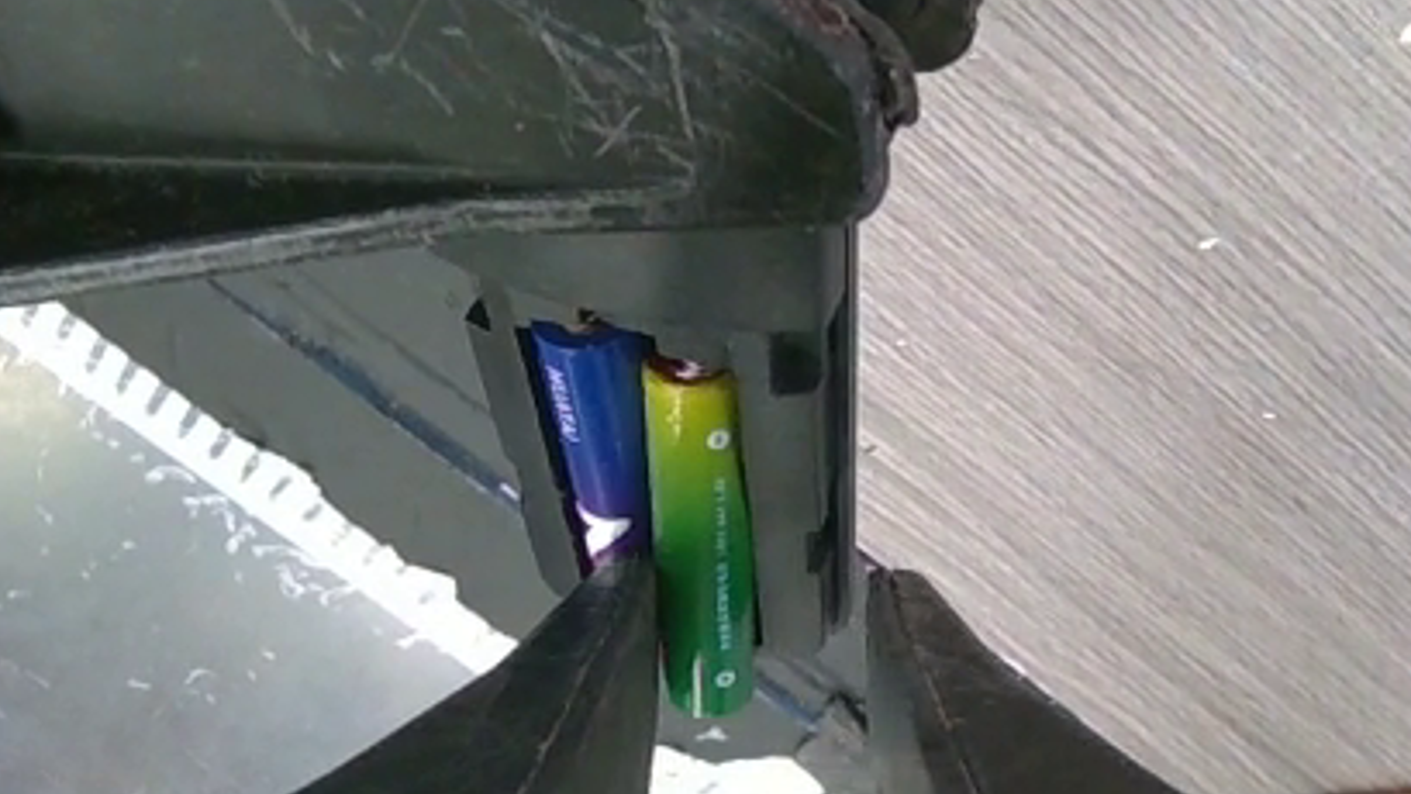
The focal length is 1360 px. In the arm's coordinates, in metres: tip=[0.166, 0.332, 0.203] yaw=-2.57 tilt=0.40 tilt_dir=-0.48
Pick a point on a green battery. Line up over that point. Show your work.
Green battery: at (698, 509)
Spot straight below the gripper: (759, 576)
Gap right in the image ≈ -0.002 m
Gap up in the image ≈ 0.019 m
Image right, in the arm's axes = (cos(yaw), sin(yaw)) = (cos(-2.57), sin(-2.57)) = (-0.841, -0.541)
Image up, in the arm's axes = (-sin(yaw), cos(yaw)) = (0.541, -0.841)
Move = gap right × image right + gap up × image up = -0.002 × (-0.841, -0.541) + 0.019 × (0.541, -0.841) = (0.012, -0.015) m
Goal = tip + move = (0.166, 0.332) + (0.012, -0.015) = (0.178, 0.317) m
Distance to move = √(0.012² + (-0.015)²) = 0.019 m
Lined up before moving (within 0.02 m)? 0.019 < 0.02, so yes
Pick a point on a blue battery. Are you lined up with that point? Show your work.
Blue battery: at (584, 360)
Spot straight below the gripper: (759, 576)
Gap right in the image ≈ -0.012 m
Gap up in the image ≈ 0.034 m
Image right, in the arm's axes = (cos(yaw), sin(yaw)) = (cos(-2.57), sin(-2.57)) = (-0.841, -0.541)
Image up, in the arm's axes = (-sin(yaw), cos(yaw)) = (0.541, -0.841)
Move = gap right × image right + gap up × image up = -0.012 × (-0.841, -0.541) + 0.034 × (0.541, -0.841) = (0.028, -0.022) m
Goal = tip + move = (0.166, 0.332) + (0.028, -0.022) = (0.194, 0.310) m
Distance to move = √(0.028² + (-0.022)²) = 0.036 m
Lined up (within 0.02 m)? 0.036 ≥ 0.02, so no
